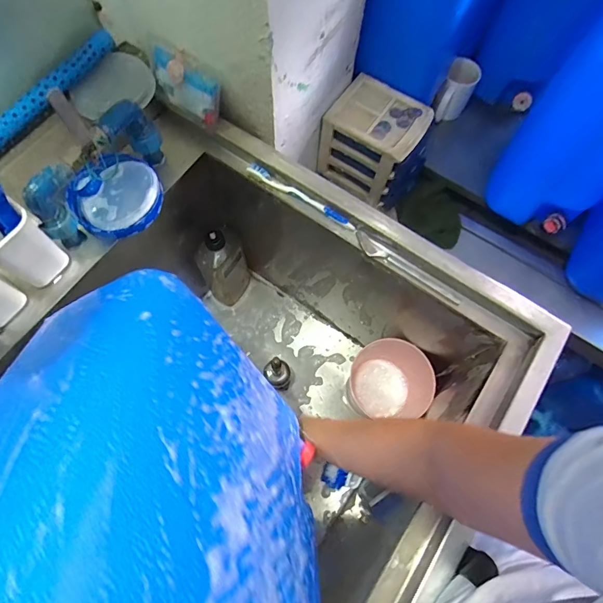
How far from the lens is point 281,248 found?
103.7 centimetres

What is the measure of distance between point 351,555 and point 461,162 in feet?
3.262

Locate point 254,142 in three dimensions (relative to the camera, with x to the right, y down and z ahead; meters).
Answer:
(-0.069, -0.234, 0.587)

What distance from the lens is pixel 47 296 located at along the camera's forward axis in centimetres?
53.6

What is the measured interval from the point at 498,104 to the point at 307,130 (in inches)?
20.96

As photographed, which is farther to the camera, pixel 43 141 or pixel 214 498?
pixel 43 141

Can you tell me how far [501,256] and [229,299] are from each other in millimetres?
595

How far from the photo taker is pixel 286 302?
957 mm

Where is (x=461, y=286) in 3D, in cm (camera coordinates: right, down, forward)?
(21.2, -2.0, 52.7)

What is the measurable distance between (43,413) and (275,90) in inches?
18.35

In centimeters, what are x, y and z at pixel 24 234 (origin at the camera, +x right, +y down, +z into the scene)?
(-30.8, -7.5, 44.4)

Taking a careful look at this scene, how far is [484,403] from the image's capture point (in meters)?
0.489

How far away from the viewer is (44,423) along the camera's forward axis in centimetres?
23.0

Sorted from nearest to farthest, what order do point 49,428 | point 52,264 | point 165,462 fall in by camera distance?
point 49,428, point 165,462, point 52,264

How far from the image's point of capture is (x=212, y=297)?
3.115 ft

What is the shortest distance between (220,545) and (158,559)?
0.179 feet

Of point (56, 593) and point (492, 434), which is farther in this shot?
point (492, 434)

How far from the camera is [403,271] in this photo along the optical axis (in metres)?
0.554

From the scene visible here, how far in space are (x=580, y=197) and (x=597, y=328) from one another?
36.0cm

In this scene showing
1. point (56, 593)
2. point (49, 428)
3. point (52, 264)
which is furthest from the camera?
point (52, 264)

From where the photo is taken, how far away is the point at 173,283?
368 millimetres

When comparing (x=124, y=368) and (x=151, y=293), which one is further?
(x=151, y=293)

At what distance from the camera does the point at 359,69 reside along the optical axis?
2.482ft
